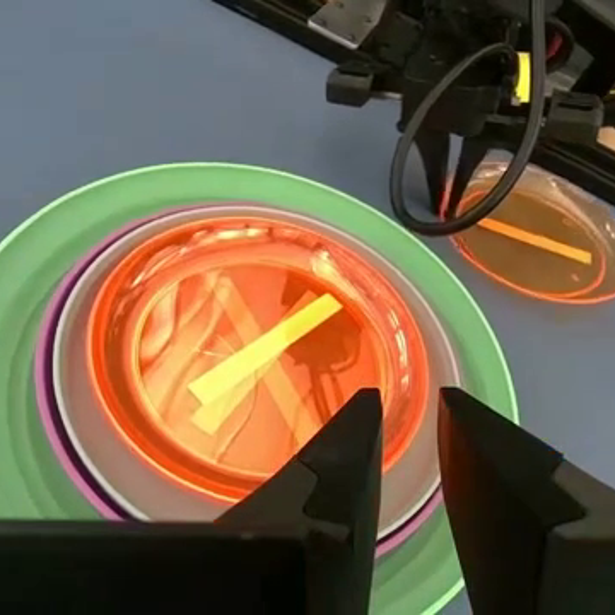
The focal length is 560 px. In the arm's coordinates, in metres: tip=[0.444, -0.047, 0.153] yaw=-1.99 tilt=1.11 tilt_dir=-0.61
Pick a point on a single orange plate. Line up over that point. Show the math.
Single orange plate: pixel (542, 240)
Spot straight below the gripper: (238, 605)
Error right in the image ≈ 0.202 m
Error up in the image ≈ 0.285 m
Image right, in the arm's axes = (cos(yaw), sin(yaw)) = (cos(-1.99), sin(-1.99)) = (-0.407, -0.913)
Image up, in the arm's axes = (-sin(yaw), cos(yaw)) = (0.913, -0.407)
Move = error right × image right + error up × image up = 0.202 × (-0.407, -0.913) + 0.285 × (0.913, -0.407) = (0.178, -0.300) m
Goal = tip + move = (0.444, -0.047) + (0.178, -0.300) = (0.622, -0.347) m
Distance to move = √(0.178² + (-0.300)²) = 0.349 m
Lined up before the move (within 0.02 m)? 0.349 ≥ 0.02, so no
